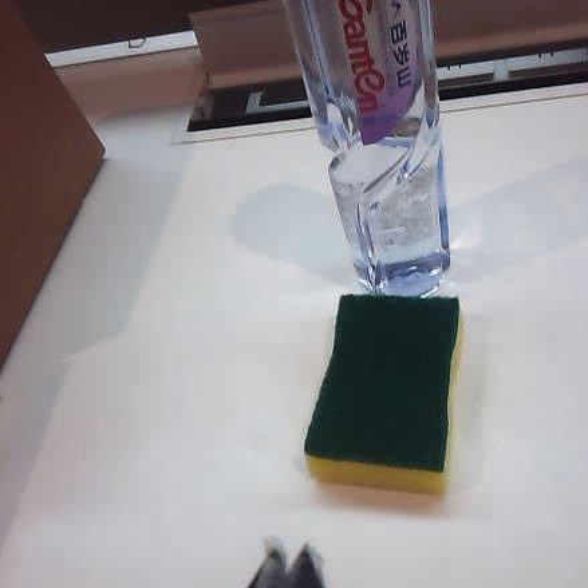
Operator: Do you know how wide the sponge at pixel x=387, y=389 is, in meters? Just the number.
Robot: 0.067
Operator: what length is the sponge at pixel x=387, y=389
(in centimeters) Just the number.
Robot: 10.4
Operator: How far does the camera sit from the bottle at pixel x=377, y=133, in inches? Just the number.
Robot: 11.0
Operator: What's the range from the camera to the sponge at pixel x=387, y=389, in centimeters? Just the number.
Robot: 31.2
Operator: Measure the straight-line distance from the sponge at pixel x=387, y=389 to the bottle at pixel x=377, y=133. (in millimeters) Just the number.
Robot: 125
